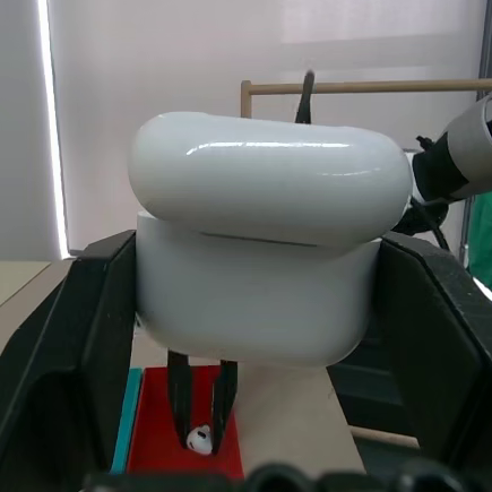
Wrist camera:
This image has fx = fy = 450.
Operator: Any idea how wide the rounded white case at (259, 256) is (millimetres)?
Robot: 50mm
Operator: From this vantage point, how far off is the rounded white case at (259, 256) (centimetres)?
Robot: 9.0cm
